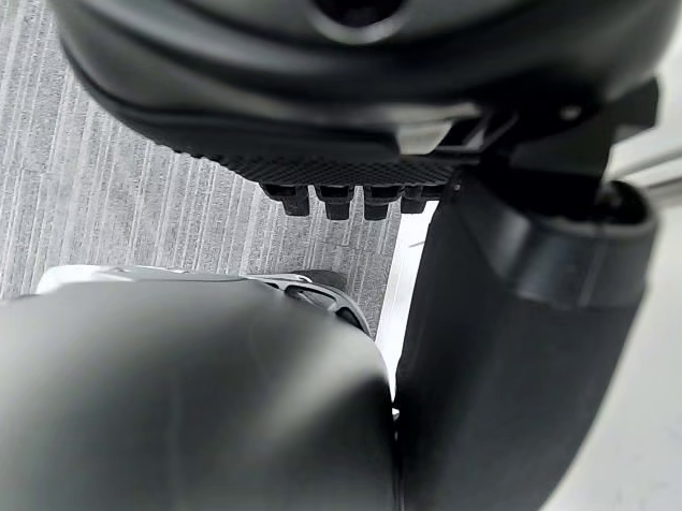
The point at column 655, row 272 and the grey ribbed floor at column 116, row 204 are 73.4 centimeters apart.
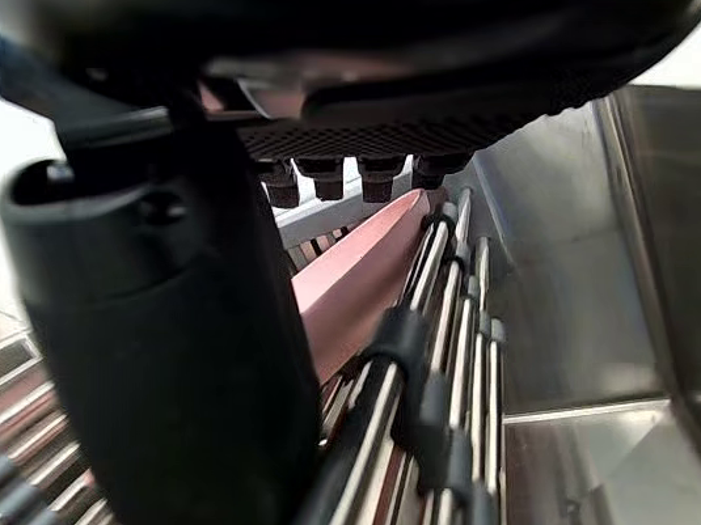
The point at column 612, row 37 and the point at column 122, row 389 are 7.4 centimeters apart.
